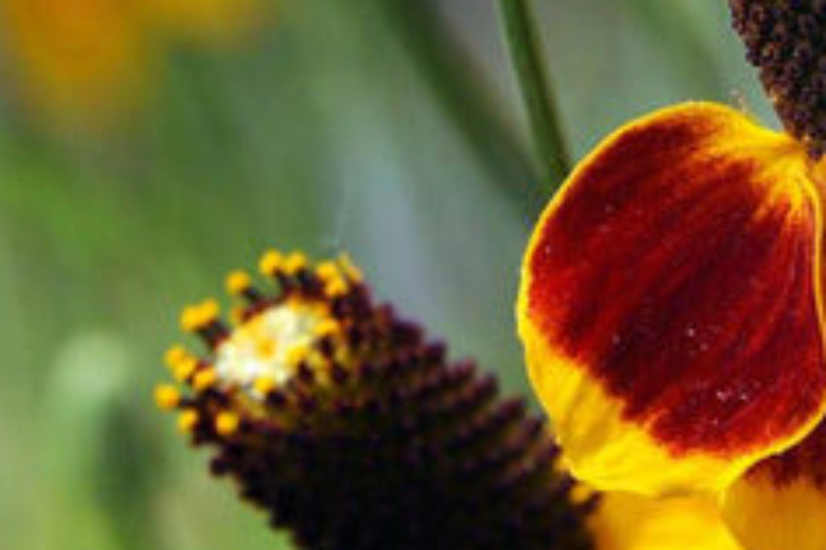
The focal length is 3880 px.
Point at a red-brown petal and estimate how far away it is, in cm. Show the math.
Position in the image: (680, 303)
Opposite edges: (652, 488), (708, 106)
Span in pixels = sqrt((708 - 652)^2 + (488 - 106)^2) = 386 px
Actual span: about 1.9 cm
Depth = focal length * actual span / span in pixels = 3880 * 1.9 / 386 = 19.1 cm
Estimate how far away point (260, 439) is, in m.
0.204
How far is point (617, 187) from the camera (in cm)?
18.6
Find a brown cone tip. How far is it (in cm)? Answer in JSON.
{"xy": [383, 453], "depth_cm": 20.8}
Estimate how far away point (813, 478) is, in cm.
18.2
